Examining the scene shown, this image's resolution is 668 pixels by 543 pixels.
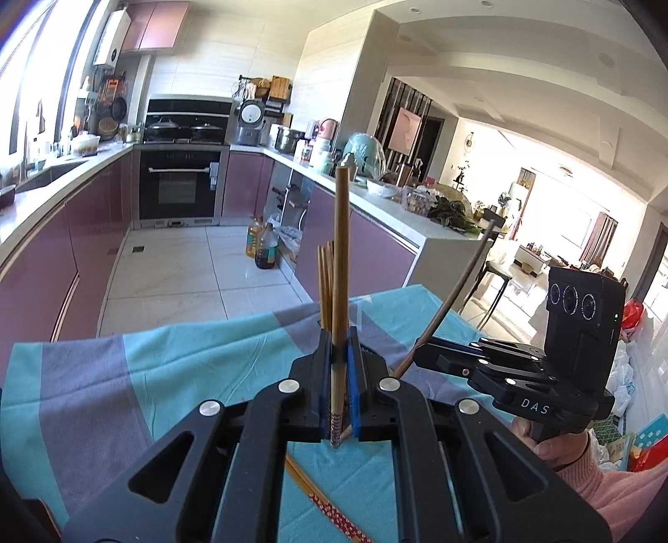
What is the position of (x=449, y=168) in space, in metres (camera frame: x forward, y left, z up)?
(4.157, -2.103, 1.845)

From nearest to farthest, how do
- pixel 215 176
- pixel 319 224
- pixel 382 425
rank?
pixel 382 425, pixel 319 224, pixel 215 176

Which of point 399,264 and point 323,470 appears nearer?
point 323,470

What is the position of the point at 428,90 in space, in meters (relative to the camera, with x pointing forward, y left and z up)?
(3.053, -1.430, 2.726)

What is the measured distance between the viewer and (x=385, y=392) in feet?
0.23

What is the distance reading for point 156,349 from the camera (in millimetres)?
267

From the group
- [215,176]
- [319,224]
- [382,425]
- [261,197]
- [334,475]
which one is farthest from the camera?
[261,197]

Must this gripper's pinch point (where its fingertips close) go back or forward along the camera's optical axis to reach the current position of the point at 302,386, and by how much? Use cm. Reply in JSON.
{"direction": "back", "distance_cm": 5.7}

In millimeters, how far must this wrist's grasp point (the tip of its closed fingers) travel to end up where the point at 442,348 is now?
73

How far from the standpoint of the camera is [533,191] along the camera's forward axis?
3.65 metres

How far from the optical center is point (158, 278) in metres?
1.45

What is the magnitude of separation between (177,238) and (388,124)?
3101 millimetres

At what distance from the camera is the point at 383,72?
57.95 inches

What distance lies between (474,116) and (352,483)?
4821mm

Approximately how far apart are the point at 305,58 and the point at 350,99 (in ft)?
3.72

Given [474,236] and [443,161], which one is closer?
[474,236]

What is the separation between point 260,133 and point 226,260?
1.25m

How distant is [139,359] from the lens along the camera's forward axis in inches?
9.60

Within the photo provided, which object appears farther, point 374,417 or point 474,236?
point 474,236

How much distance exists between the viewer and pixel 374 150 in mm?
1610

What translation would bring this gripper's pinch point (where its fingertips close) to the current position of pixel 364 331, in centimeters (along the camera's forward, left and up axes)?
(30.5, -5.2, -7.2)

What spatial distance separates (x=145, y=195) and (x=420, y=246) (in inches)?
87.73

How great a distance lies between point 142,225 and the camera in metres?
1.85

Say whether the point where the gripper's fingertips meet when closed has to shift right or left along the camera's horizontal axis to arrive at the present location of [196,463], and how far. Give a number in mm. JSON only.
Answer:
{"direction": "left", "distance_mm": 32}

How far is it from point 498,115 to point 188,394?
444.2cm

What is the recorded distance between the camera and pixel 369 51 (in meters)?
1.33

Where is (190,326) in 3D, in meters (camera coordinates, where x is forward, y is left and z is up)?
(0.321, 0.206, -0.081)
